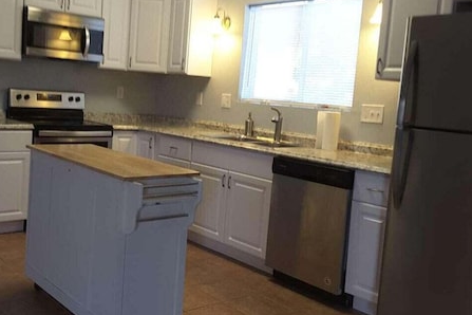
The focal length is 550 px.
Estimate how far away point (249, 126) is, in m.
4.492
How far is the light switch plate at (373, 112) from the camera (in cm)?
367.2
